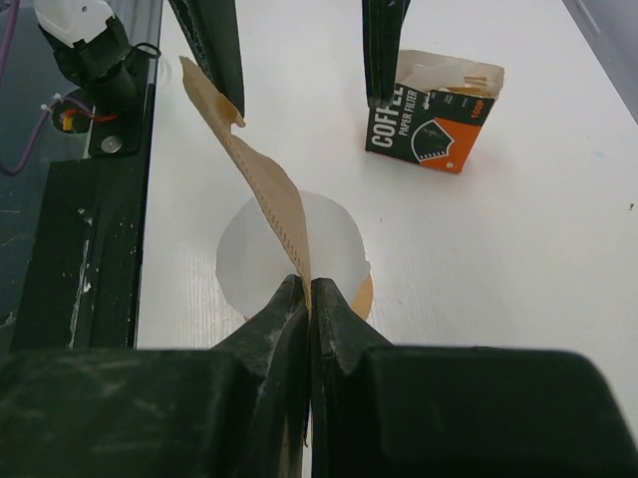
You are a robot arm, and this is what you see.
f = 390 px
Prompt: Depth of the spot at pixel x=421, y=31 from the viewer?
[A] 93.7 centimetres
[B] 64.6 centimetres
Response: B

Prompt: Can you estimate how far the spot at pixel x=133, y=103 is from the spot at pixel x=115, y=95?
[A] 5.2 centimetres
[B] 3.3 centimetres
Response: B

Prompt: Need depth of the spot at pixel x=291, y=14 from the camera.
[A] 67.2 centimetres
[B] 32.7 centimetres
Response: A

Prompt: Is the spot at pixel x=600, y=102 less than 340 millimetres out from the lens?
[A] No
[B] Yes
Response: A

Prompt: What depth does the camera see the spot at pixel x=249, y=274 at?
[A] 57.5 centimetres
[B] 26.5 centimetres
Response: B

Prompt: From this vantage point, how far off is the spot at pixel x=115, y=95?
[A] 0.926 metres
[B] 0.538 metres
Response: B

